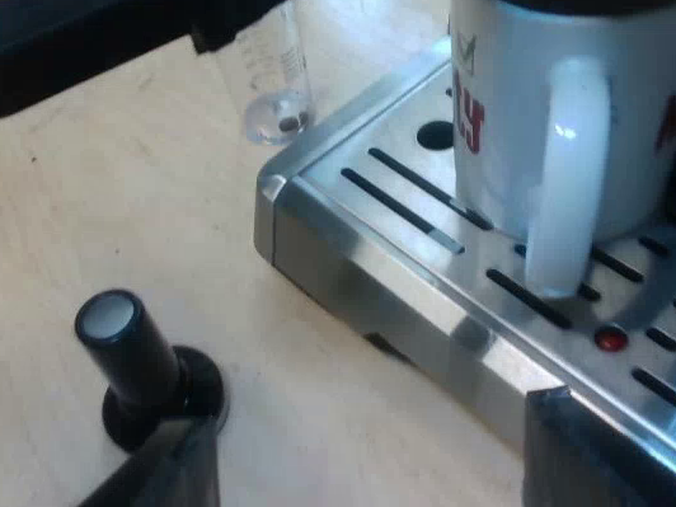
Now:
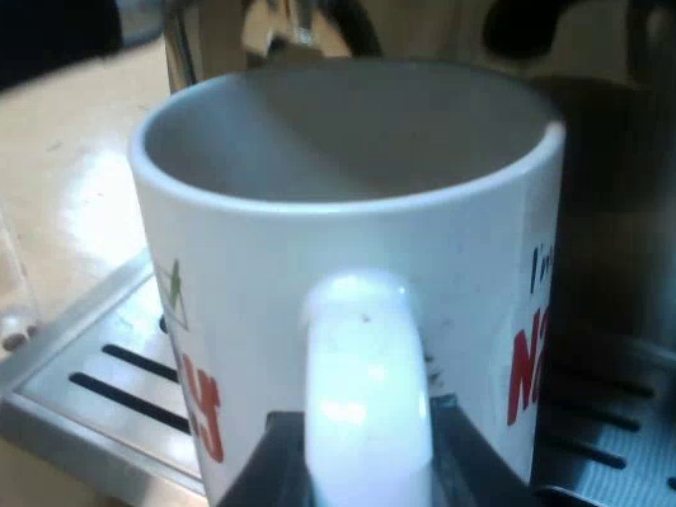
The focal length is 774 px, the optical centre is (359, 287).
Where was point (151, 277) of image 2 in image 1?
[416, 87]
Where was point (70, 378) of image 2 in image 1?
[341, 171]
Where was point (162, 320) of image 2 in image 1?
[419, 132]
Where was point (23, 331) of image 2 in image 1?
[296, 115]
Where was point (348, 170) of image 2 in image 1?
[626, 35]
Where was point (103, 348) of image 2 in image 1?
[369, 150]
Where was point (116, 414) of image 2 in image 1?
[375, 209]
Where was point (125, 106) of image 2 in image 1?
out of view
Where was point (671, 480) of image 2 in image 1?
out of view
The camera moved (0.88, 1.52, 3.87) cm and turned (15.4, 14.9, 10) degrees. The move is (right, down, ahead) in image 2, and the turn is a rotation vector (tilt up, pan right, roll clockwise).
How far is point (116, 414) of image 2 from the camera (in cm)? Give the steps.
Same point in image 1: (375, 209)
Lens distortion: small
Corrected for the turn = (375, 209) rotated by (-15.4, -14.9, -10) degrees = (173, 436)
Parallax in x = 173 - 116 = 57 px
Pixels from centre = 173 - 359 = -186 px
Depth = (focal length * move right - pixels from centre * move ahead) / parallax = (774 * 0.88 - (-186) * 3.87) / 57 = (681.12 - (-719.82)) / 57 = 1400.94 / 57 = 24.6 cm
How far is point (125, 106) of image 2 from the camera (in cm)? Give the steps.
Same point in image 1: out of view, so can't triangulate
Depth by eye: about 56.5 cm
